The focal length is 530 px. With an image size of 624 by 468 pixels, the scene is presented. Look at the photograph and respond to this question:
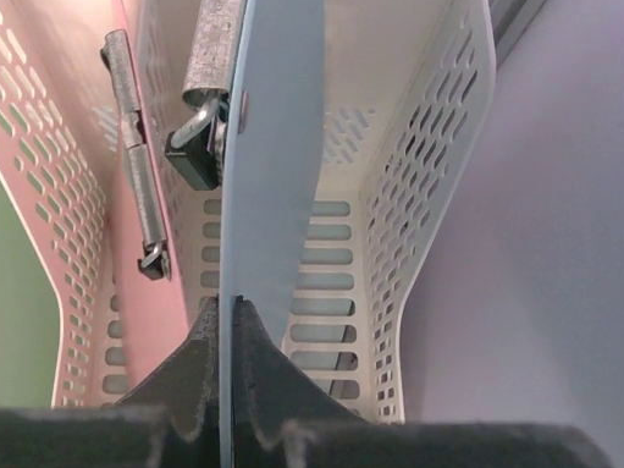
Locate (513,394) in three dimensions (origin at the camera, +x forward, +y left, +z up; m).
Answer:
(0.272, -0.097, -0.079)

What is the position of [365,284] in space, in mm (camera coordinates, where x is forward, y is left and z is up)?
(480, -46, -45)

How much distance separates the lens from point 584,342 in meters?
0.23

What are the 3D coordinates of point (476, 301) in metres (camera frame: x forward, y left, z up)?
(0.349, -0.102, -0.043)

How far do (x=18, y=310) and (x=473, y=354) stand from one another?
30.3 cm

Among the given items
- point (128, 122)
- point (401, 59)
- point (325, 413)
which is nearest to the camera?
point (325, 413)

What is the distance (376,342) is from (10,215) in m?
0.30

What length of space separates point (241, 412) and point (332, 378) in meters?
0.39

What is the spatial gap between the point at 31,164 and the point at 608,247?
0.959ft

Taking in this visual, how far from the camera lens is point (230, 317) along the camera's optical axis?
12.0 cm

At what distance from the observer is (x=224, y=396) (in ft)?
0.27

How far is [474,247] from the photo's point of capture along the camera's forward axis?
0.38 meters

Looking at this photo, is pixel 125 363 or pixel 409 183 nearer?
pixel 409 183

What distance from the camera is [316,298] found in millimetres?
473

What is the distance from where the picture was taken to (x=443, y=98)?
0.31 metres

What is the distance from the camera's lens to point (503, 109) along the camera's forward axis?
1.334 feet

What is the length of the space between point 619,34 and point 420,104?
0.11 meters

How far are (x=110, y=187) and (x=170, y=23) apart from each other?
0.697 ft

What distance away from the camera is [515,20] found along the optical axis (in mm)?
417

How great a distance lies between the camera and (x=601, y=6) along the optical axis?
12.23 inches

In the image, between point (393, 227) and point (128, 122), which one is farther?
point (393, 227)

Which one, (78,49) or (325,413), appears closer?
(325,413)

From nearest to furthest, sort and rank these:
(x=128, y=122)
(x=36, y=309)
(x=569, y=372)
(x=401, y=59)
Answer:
(x=128, y=122) < (x=569, y=372) < (x=401, y=59) < (x=36, y=309)
